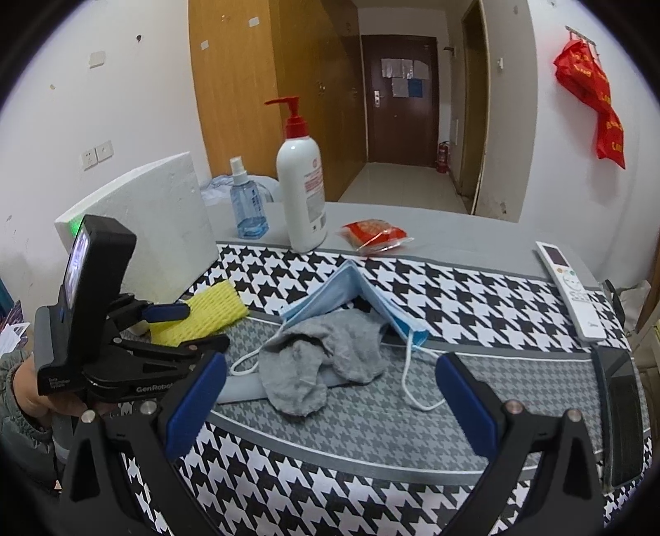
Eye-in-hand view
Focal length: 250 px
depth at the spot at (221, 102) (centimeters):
112
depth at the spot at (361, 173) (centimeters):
306
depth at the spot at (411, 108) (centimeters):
278
